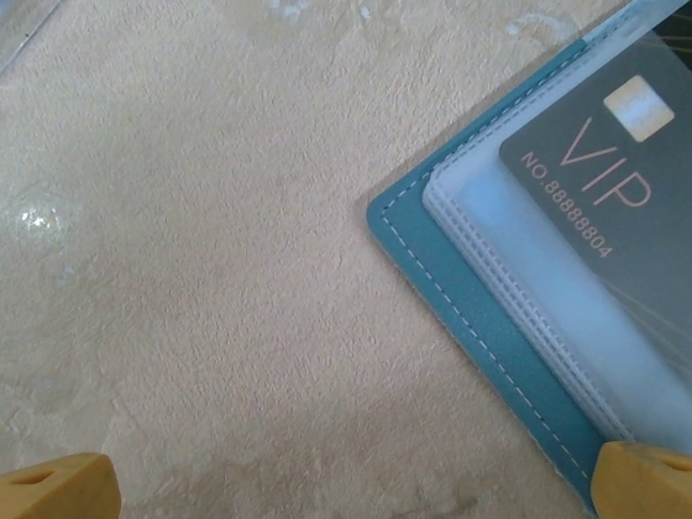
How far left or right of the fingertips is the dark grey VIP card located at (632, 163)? 5.5 cm right.
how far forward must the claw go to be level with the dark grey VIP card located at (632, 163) 2.7 cm.
